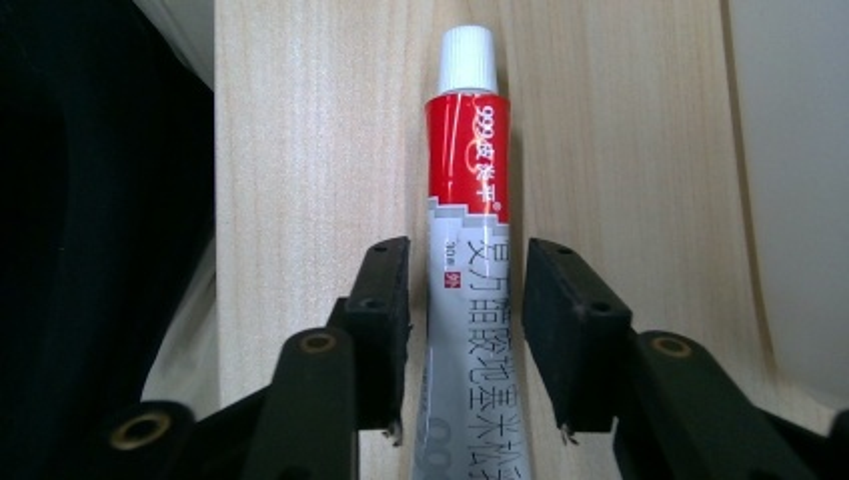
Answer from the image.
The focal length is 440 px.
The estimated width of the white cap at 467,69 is 1.3 centimeters.
